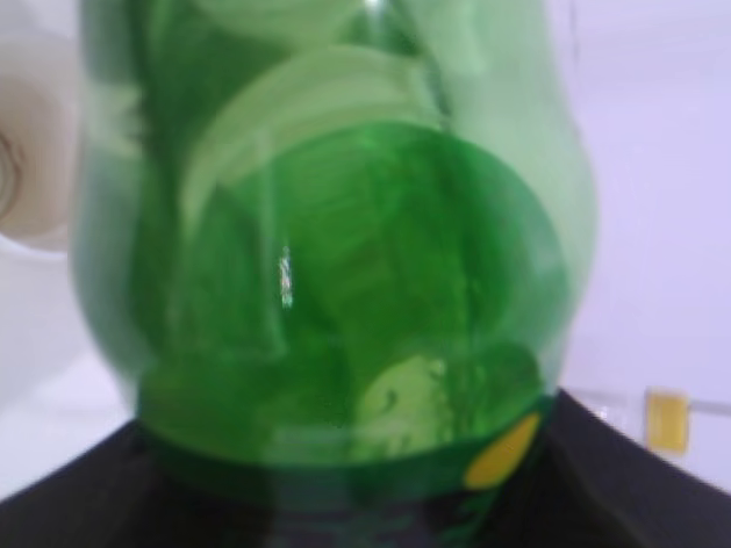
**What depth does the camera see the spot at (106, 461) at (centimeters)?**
7.5 centimeters

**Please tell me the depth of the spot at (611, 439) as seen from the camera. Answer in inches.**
3.1 inches

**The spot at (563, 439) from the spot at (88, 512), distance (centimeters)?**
5.9 centimeters

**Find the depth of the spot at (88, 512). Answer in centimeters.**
6.3 centimeters

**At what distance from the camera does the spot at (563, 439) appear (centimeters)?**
7.9 centimeters

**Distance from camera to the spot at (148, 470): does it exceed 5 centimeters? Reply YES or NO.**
YES

